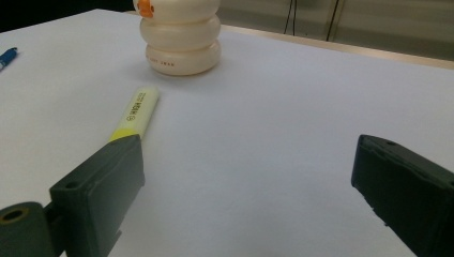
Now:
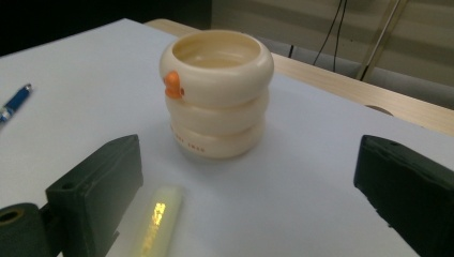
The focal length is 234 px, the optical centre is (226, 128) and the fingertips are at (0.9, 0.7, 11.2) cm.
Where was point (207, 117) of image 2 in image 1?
[173, 32]
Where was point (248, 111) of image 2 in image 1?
[205, 28]
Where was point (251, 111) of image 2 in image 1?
[206, 29]
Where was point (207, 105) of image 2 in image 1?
[172, 21]
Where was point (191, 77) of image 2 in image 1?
out of view
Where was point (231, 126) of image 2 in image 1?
[192, 41]
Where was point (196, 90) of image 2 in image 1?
[163, 6]
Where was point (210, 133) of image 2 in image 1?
[177, 49]
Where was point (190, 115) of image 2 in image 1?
[159, 34]
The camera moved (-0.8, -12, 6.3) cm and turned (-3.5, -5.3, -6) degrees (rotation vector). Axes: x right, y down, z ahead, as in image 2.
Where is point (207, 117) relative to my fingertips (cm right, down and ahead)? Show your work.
Same point in image 1: (173, 32)
Lens distortion: small
Corrected for the turn = (173, 32) rotated by (3.5, 5.3, 6) degrees = (205, 12)
Parallax in y = 12 - 117 = -105 px
Pixels from centre = 12 - 128 = -116 px
Depth = (focal length × move down - pixels from centre × move ahead) / parallax = (234 × (-12) - (-116) × 6.3) / (-105) = (-2808 - (-730.8)) / (-105) = -2077.2 / (-105) = 19.8 cm
Right of the camera = (x - centre x) × depth / focal length = (207 - 226) × 19.8 / 234 = -1.6 cm
Down from the camera = (y - centre y) × depth / focal length = (117 - 128) × 19.8 / 234 = -0.9 cm
Offset = (right, down, depth) - fingertips = (-1.6, -0.9, 19.8) - (0.9, 0.7, 11.2) = (-2.5, -1.6, 8.6) cm
Would the fingertips close on that exact spot? no
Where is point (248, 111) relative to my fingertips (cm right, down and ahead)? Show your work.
Same point in image 1: (205, 28)
Lens distortion: small
Corrected for the turn = (205, 28) rotated by (3.5, 5.3, 6) degrees = (238, 10)
Parallax in y = 10 - 111 = -101 px
Pixels from centre = 10 - 128 = -118 px
Depth = (focal length × move down - pixels from centre × move ahead) / parallax = (234 × (-12) - (-118) × 6.3) / (-101) = (-2808 - (-743.4)) / (-101) = -2064.6 / (-101) = 20.4 cm
Right of the camera = (x - centre x) × depth / focal length = (248 - 226) × 20.4 / 234 = 1.9 cm
Down from the camera = (y - centre y) × depth / focal length = (111 - 128) × 20.4 / 234 = -1.5 cm
Offset = (right, down, depth) - fingertips = (1.9, -1.5, 20.4) - (0.9, 0.7, 11.2) = (1.0, -2.2, 9.2) cm
Would the fingertips close on that exact spot? no
